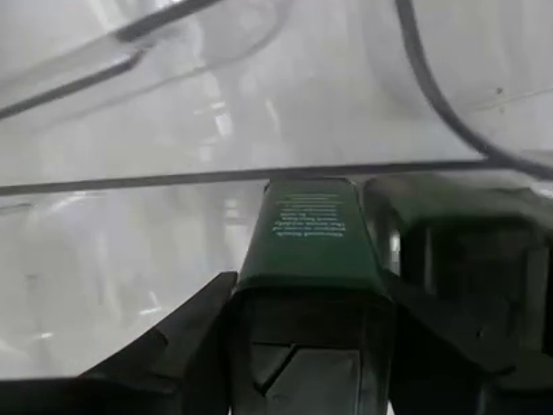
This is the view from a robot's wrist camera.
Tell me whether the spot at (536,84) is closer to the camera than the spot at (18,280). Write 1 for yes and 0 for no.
1
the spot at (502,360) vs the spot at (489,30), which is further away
the spot at (489,30)
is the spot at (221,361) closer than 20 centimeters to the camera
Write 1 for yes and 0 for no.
1
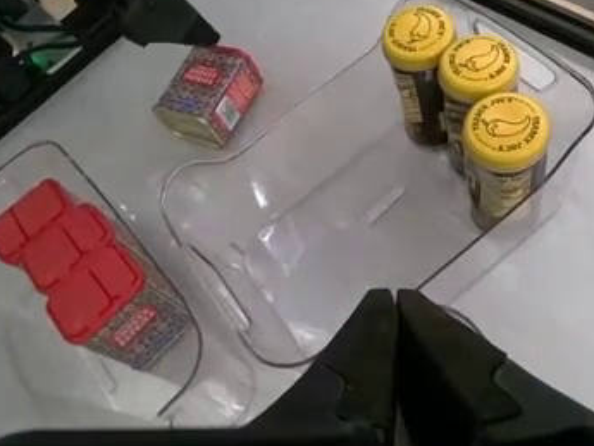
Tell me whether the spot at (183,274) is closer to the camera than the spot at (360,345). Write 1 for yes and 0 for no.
0
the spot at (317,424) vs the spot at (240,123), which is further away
the spot at (240,123)
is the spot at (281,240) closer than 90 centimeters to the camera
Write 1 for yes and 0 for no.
1
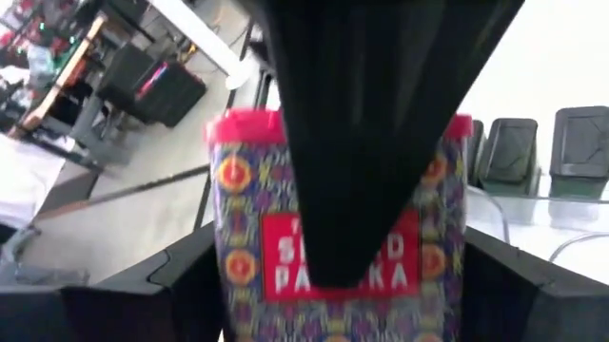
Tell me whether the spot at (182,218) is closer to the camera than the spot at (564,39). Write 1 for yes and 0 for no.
0
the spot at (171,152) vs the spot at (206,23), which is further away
the spot at (206,23)
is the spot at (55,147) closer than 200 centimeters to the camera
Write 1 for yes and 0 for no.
0
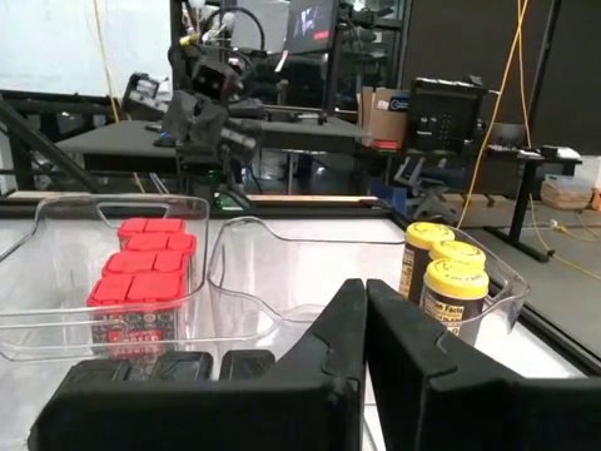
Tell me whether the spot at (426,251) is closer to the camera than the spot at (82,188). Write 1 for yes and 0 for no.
1
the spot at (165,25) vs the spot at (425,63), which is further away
the spot at (425,63)
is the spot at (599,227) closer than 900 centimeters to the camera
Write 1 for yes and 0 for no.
1
